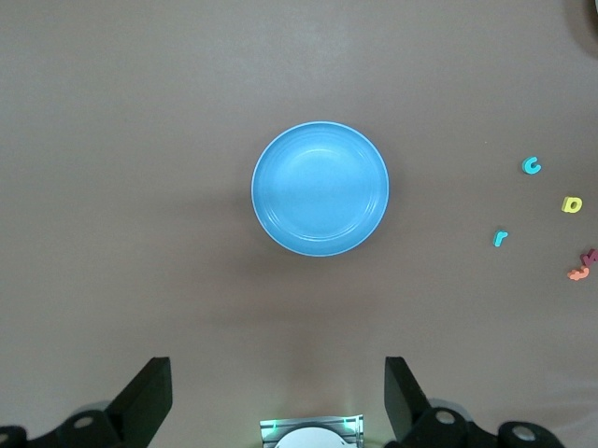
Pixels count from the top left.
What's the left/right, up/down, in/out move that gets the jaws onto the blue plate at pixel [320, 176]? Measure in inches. right 1.5 inches; up 4.1 inches; forward 15.0 inches
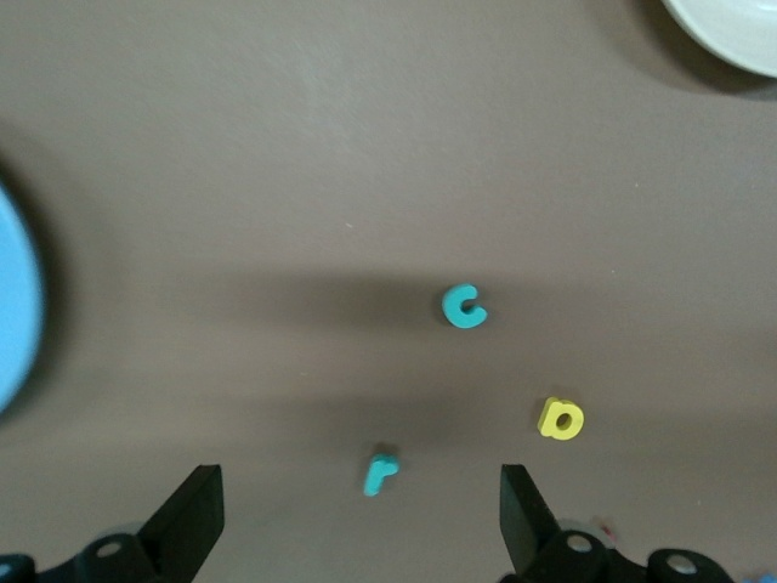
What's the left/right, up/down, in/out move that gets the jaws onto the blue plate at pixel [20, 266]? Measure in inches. left 7.2 inches; up 2.8 inches; forward 3.2 inches
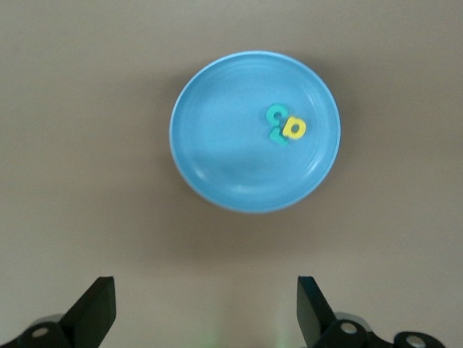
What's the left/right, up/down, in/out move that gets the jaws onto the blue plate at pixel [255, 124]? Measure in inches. right 1.7 inches; up 3.7 inches; forward 8.6 inches
